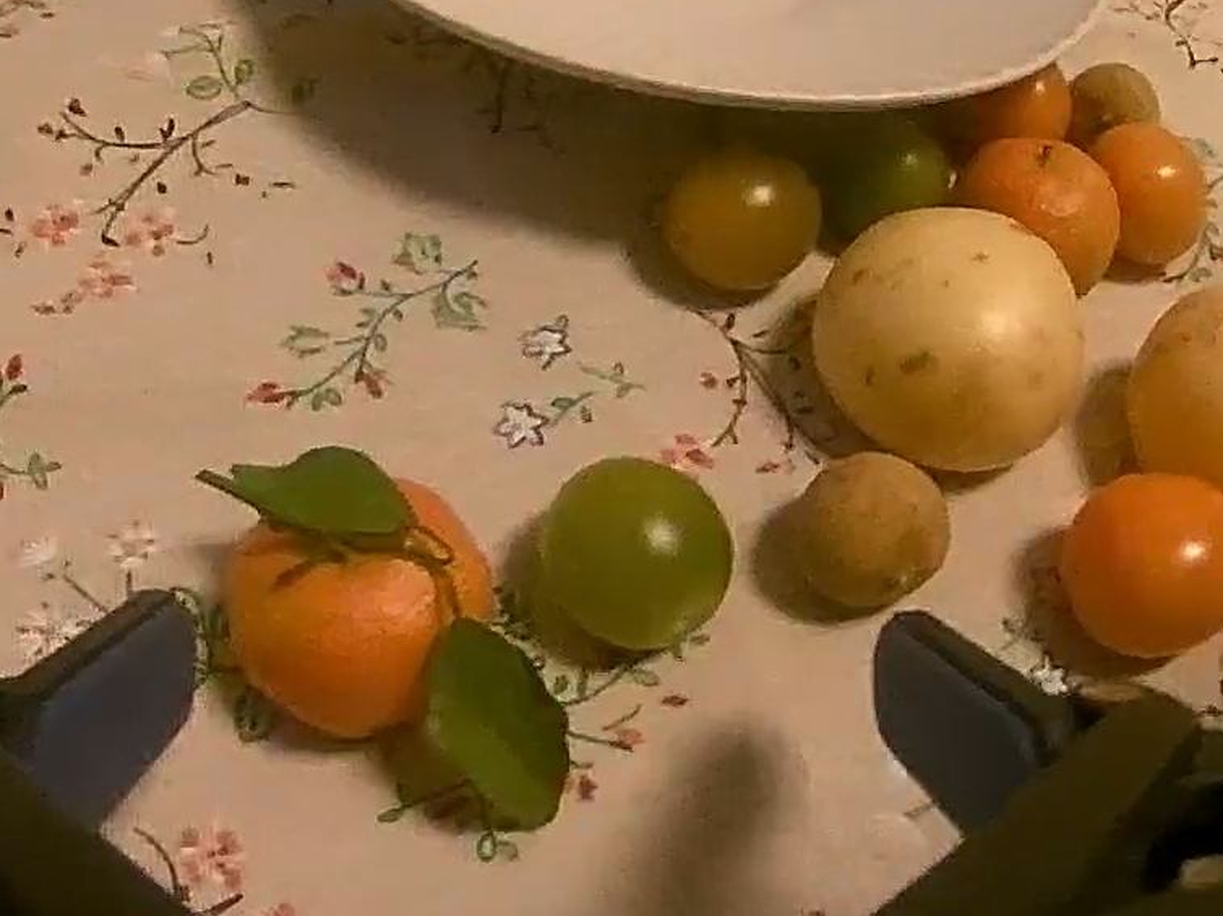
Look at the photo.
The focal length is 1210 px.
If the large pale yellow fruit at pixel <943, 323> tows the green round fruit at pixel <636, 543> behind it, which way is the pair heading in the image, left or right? Right.
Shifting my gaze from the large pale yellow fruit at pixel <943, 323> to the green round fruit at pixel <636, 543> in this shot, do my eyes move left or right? Left.
